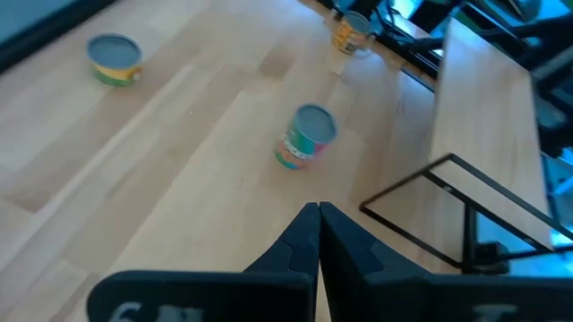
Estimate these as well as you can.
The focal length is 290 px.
### I'd like the distance from the camera to pixel (493, 169). I need it in cm. Answer in a sentence.
The camera is separated from pixel (493, 169) by 39.4 cm.

### How far back from the lens is pixel (431, 225) in cm? Answer in a sentence.
The range from the camera to pixel (431, 225) is 50.6 cm.

### How far is pixel (329, 55) from pixel (352, 174) in cm? Answer in a sentence.
From pixel (329, 55) to pixel (352, 174) it is 27.9 cm.

### Please report the distance between the lens and pixel (35, 224). I need it in cm. Answer in a sentence.
Pixel (35, 224) appears at a camera distance of 29.8 cm.

